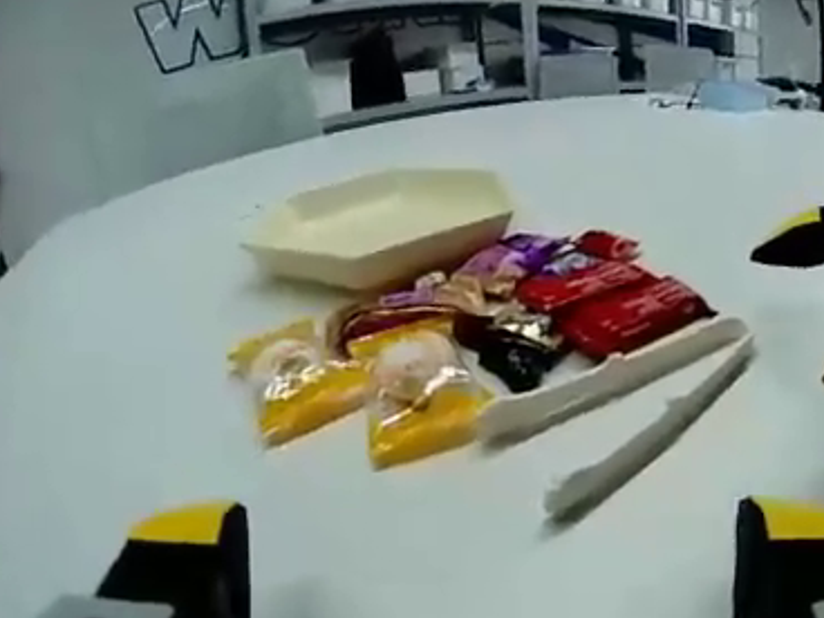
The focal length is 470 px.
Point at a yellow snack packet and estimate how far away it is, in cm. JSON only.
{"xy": [424, 397], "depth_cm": 18.5}
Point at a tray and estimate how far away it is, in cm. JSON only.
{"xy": [370, 231], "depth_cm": 38.8}
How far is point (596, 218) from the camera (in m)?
0.388
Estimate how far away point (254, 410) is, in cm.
20.1
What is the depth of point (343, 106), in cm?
227.9
